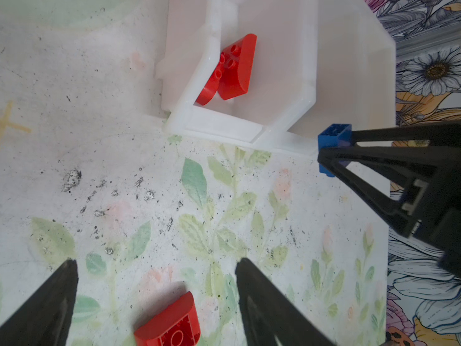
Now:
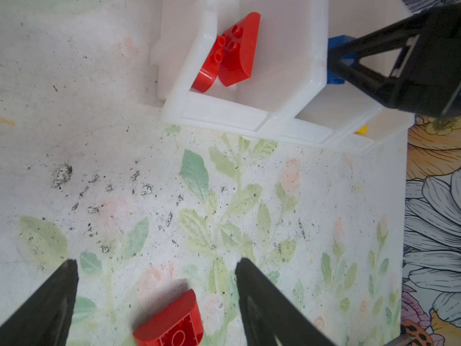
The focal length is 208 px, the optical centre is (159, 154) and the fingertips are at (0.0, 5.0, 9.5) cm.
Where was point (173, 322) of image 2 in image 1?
[172, 322]
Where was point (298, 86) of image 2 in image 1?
[290, 103]
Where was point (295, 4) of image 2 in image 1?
[289, 29]
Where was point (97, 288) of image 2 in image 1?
[101, 289]
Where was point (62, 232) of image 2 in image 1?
[71, 234]
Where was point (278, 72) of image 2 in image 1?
[272, 89]
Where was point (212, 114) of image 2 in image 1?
[212, 126]
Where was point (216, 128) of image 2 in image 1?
[215, 139]
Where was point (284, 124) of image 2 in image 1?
[277, 136]
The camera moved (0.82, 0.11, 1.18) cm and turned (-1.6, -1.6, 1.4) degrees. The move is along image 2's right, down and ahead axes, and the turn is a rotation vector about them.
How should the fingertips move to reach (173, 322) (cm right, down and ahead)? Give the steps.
In image 1: (172, 322)
Lens distortion: small
Without the rotation = (172, 322) rotated by (1.6, 1.6, -1.4) degrees = (181, 313)
Parallax in y = 313 - 322 = -9 px, too small to triangulate
Depth by eye ≈ 16.9 cm
Right of the camera ≈ 1.1 cm
Down from the camera ≈ 12.7 cm
Offset = (right, down, depth) - fingertips = (1.1, 12.7, 16.9) - (0.0, 5.0, 9.5) = (1.1, 7.7, 7.4) cm
Is that point where the fingertips would close? no
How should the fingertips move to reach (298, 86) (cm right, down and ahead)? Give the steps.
In image 1: (290, 103)
Lens distortion: small
Without the rotation = (290, 103) rotated by (1.6, 1.6, -1.4) degrees = (298, 92)
Parallax in y = 92 - 86 = 6 px, too small to triangulate
Depth by eye ≈ 17.0 cm
Right of the camera ≈ 11.4 cm
Down from the camera ≈ -5.2 cm
Offset = (right, down, depth) - fingertips = (11.4, -5.2, 17.0) - (0.0, 5.0, 9.5) = (11.4, -10.2, 7.5) cm
Is that point where the fingertips would close? no
